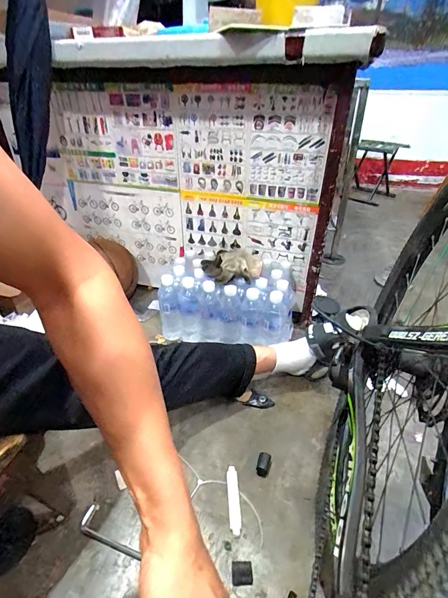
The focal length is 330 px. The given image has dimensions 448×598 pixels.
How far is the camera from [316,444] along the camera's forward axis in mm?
737

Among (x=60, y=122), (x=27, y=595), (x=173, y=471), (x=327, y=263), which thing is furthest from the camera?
(x=327, y=263)

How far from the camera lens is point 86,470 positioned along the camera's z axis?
68.8 cm

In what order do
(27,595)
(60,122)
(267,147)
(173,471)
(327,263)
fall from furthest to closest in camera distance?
(327,263) → (60,122) → (267,147) → (27,595) → (173,471)

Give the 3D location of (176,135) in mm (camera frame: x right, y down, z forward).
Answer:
(-135, -460, 927)

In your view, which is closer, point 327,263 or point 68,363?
point 68,363

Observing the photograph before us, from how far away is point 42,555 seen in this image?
22.48 inches

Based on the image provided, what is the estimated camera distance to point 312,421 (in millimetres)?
798

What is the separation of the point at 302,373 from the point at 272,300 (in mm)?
212

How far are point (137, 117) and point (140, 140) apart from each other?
61 millimetres

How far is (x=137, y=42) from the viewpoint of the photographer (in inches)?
28.69

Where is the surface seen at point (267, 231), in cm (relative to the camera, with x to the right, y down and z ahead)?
(13.4, -20.7, 101.6)

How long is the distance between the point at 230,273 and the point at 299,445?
17.78 inches

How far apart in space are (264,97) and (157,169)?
1.218 ft

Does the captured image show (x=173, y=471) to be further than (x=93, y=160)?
No

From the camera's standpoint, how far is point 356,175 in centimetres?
248.8

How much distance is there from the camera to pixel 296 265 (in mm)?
1045

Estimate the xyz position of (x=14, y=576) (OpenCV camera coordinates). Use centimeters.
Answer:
(-34.6, 45.8, 54.5)

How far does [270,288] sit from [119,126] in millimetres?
650

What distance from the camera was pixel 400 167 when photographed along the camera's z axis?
8.154ft

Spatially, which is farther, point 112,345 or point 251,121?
point 251,121

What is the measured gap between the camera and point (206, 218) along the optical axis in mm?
1050

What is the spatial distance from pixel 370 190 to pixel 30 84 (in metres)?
2.42
